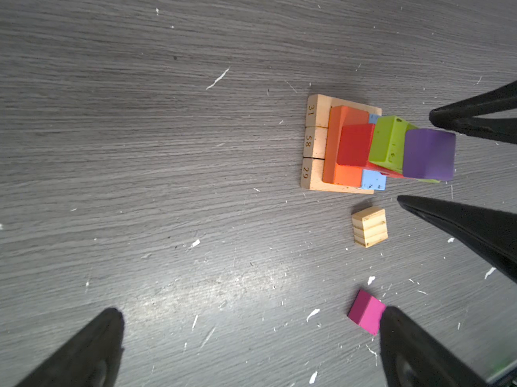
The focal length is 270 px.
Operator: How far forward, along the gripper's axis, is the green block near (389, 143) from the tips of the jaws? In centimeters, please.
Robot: Looks like 10.0 centimeters.
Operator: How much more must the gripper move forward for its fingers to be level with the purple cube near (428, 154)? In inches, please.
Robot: The purple cube near (428, 154) is 3.6 inches ahead.
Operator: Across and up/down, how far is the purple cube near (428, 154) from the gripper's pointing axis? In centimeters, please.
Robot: Move 11.5 centimeters to the right and 2.3 centimeters up.
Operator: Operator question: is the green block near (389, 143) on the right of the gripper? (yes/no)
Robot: yes
